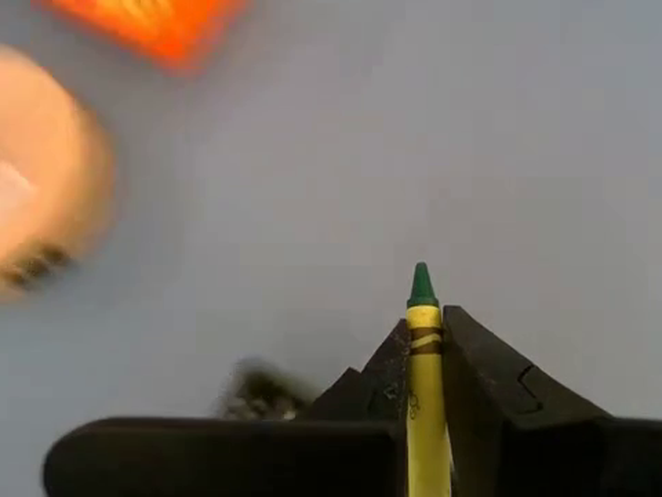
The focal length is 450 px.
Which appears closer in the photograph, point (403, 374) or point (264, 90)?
point (403, 374)

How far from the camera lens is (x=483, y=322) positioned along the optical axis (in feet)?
0.802

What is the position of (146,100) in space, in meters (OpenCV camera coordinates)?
(-0.118, -0.095, 0.296)

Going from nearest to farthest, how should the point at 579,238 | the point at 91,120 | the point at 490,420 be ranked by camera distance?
the point at 490,420 < the point at 579,238 < the point at 91,120

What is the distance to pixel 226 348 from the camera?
25.0cm

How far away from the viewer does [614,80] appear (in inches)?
10.95

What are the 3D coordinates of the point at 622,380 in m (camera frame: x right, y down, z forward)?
(0.160, 0.072, 0.231)

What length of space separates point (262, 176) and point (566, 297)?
0.631 ft

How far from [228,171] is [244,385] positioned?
0.137 m

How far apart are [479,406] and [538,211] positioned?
0.738ft

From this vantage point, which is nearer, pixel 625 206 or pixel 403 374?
pixel 403 374

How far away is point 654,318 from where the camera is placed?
0.238 m

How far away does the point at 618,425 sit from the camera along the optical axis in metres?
0.033

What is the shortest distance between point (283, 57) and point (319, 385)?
21.0 cm

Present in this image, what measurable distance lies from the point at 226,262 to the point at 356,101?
5.10 inches

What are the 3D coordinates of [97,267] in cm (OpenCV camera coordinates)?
(-13.4, 1.1, 26.8)

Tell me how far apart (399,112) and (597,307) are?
16.6cm

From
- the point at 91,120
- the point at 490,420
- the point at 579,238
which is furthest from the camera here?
the point at 91,120

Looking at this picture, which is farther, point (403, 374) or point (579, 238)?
point (579, 238)

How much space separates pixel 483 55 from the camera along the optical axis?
0.949 ft

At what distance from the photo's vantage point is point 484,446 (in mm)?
61

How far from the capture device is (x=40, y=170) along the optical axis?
9.82 inches

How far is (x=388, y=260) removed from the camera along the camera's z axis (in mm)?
257
